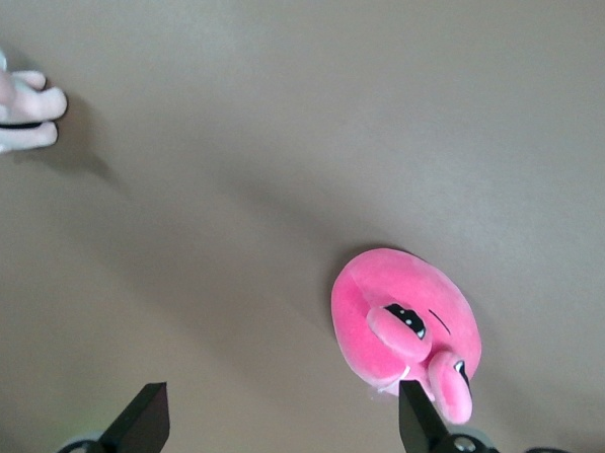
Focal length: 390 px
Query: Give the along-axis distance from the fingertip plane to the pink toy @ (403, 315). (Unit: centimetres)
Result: 19.0 centimetres
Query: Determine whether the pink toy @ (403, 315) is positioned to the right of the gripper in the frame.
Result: yep
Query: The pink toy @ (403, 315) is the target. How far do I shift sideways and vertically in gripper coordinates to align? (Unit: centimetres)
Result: right by 9.8 centimetres, down by 2.7 centimetres
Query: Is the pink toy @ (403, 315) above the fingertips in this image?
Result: yep
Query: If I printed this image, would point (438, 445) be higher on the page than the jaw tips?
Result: nope
